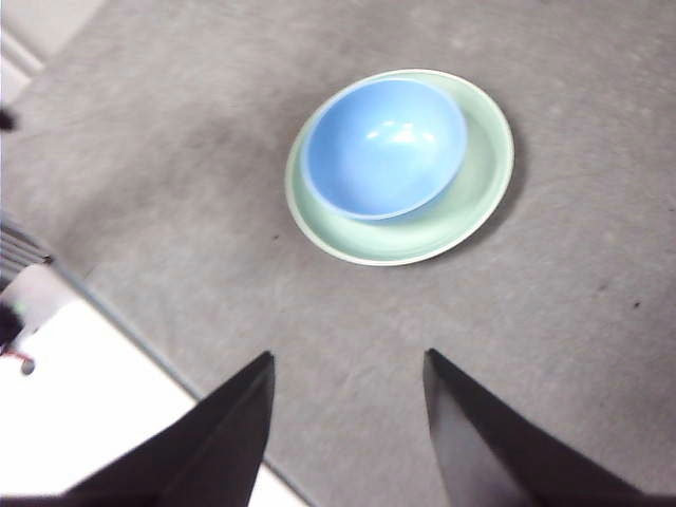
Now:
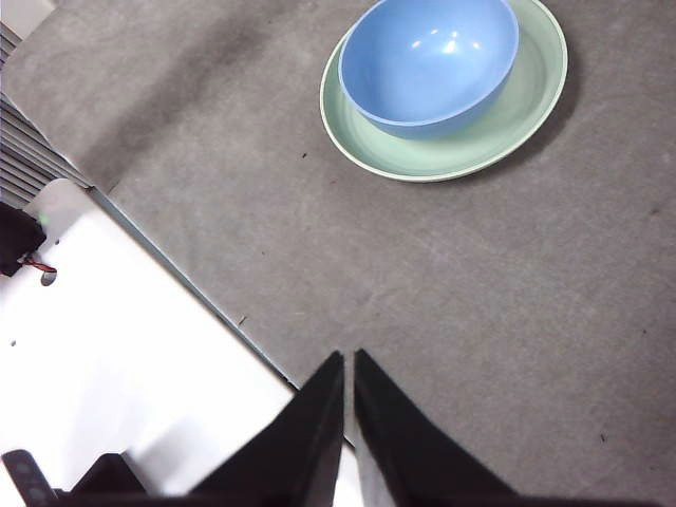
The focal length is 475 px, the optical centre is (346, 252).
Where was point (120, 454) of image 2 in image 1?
out of view
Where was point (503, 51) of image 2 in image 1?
[454, 142]
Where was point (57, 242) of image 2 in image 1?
[35, 331]
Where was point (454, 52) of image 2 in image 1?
[409, 142]
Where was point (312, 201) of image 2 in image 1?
[286, 282]
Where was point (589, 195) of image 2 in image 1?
[542, 273]
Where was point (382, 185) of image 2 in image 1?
[351, 266]
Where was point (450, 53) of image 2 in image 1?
[405, 143]
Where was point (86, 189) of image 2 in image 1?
[60, 275]
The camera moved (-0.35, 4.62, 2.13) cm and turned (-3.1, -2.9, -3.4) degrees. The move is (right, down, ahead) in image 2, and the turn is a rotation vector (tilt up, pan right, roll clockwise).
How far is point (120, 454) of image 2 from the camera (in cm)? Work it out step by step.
Match in image 1: out of view, so can't triangulate
Depth by eye ≈ 38.0 cm
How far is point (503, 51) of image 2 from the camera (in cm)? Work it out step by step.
Match in image 1: (454, 142)
Lens distortion: small
With the camera's turn undone = (454, 142) rotated by (3.1, 2.9, 3.4) degrees = (489, 120)
Shift in y = 120 − 51 = 69 px
Pixels from centre = 120 − 252 = -132 px
Depth = (focal length × move down − pixels from centre × move ahead) ÷ shift = (475 × 4.62 − (-132) × 2.13) ÷ 69 = (2194.5 − (-281.16)) ÷ 69 = 2475.66 ÷ 69 = 35.9 cm
